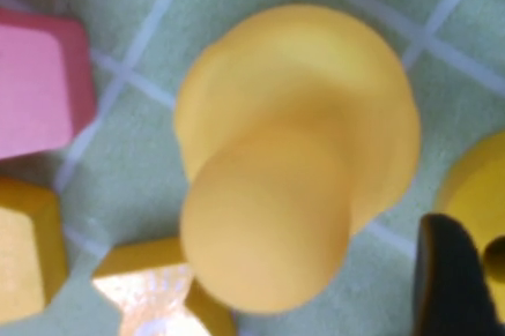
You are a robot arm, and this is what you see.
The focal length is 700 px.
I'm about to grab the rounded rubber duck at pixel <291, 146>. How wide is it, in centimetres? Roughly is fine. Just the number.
5
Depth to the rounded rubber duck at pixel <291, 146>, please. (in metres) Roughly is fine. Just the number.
0.12
